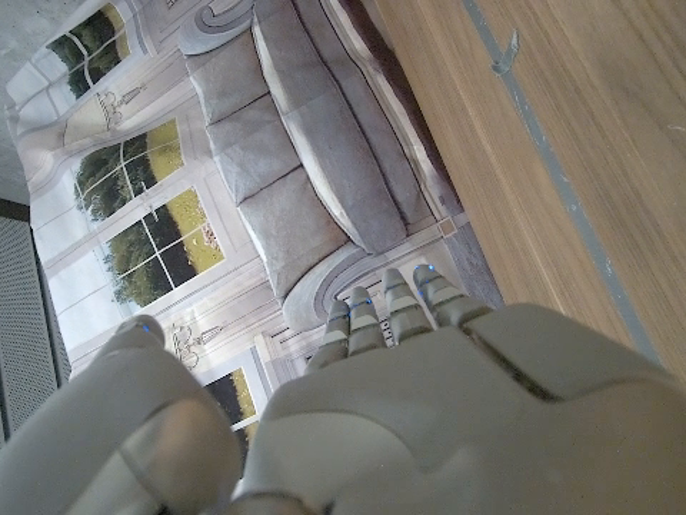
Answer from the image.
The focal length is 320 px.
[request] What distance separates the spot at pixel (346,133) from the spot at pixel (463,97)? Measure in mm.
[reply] 230
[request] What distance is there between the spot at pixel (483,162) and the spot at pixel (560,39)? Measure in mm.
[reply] 187
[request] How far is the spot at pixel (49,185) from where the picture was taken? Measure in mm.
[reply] 690
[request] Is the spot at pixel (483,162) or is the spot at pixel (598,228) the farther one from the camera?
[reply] spot at pixel (483,162)
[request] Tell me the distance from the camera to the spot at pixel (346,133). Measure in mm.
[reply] 586
